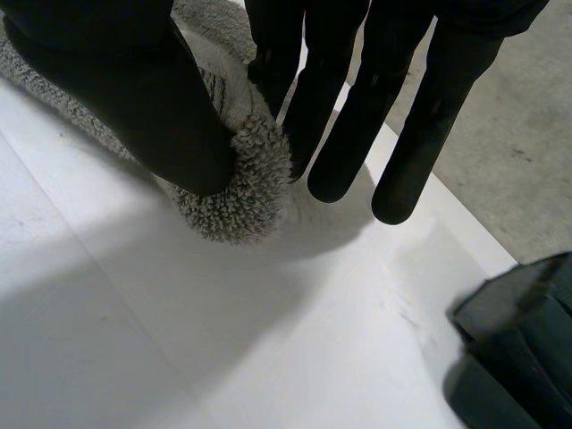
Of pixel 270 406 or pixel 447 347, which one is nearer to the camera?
pixel 270 406

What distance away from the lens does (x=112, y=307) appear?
0.128m

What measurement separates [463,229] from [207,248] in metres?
0.402

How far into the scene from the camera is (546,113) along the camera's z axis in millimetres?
478

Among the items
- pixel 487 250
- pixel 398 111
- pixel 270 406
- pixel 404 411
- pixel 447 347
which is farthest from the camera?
pixel 398 111

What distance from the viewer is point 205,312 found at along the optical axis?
14.9 centimetres

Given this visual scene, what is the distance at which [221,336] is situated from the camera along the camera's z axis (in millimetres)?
147

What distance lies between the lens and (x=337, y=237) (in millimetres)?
255

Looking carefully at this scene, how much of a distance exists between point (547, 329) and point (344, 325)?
12.5 cm

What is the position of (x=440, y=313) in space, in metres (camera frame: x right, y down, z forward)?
(0.122, 0.079, 0.271)

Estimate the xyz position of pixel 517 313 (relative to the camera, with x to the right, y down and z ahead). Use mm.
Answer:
(154, 67, 230)

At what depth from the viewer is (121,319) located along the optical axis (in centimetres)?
12.7

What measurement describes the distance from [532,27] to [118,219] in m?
0.567

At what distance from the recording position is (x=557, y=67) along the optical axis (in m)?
0.460

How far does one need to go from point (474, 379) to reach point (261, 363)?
142 millimetres

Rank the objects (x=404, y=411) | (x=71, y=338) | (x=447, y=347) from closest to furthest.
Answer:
(x=71, y=338), (x=404, y=411), (x=447, y=347)

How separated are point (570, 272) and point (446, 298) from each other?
0.358ft

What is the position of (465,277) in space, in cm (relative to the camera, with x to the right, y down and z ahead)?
(18.2, 6.6, 34.9)

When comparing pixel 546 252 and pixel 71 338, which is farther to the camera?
pixel 546 252

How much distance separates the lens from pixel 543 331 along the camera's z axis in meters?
0.210

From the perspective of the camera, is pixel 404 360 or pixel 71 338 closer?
pixel 71 338

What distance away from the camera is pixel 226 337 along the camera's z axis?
0.149 meters
